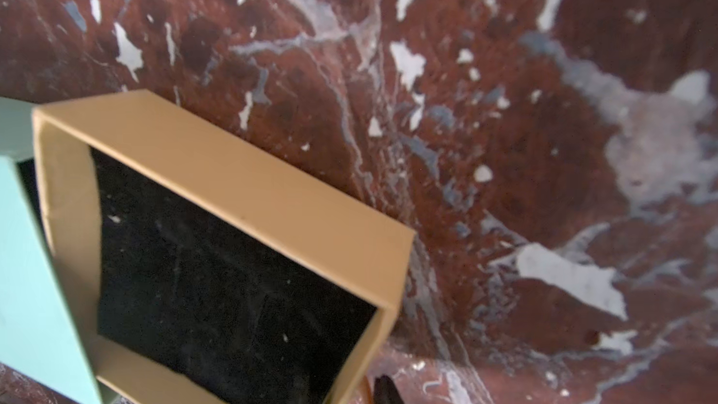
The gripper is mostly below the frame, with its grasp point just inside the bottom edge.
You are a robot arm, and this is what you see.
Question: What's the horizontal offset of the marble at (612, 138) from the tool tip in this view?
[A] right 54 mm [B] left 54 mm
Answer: A

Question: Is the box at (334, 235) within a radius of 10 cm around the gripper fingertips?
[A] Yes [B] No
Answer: A

